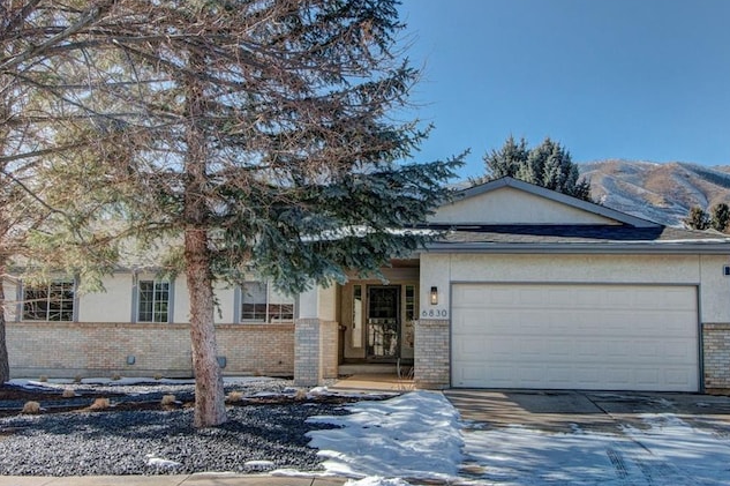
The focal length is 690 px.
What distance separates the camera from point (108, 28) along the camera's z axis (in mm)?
6167

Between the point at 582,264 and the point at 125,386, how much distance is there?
10000mm

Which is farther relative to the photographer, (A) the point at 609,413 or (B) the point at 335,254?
(A) the point at 609,413

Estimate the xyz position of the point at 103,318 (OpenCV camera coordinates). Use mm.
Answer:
(-6530, 1875, 17156)

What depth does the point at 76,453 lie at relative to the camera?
304 inches

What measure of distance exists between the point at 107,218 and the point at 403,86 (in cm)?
410

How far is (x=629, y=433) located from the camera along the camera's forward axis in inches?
360

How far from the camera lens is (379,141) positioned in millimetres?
8198

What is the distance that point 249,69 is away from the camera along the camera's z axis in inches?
271

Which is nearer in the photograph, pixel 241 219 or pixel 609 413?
pixel 241 219

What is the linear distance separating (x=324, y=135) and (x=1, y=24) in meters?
3.21

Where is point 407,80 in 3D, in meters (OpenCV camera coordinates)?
(0.52, -1.99, 8.46)

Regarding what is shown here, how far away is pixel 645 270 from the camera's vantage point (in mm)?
13475

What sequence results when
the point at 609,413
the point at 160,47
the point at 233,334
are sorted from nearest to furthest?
the point at 160,47 < the point at 609,413 < the point at 233,334

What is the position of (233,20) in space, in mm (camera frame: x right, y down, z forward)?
(-1266, -2140, 6664)

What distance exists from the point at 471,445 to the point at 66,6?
21.3ft

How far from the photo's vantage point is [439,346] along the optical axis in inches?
537

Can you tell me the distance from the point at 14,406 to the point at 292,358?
21.0ft

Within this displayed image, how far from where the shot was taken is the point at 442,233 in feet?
34.3

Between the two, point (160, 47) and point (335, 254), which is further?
point (335, 254)

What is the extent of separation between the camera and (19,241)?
8.04m

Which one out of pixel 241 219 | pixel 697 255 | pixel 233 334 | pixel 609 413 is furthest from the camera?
pixel 233 334

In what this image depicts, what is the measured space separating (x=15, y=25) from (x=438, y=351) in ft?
32.3
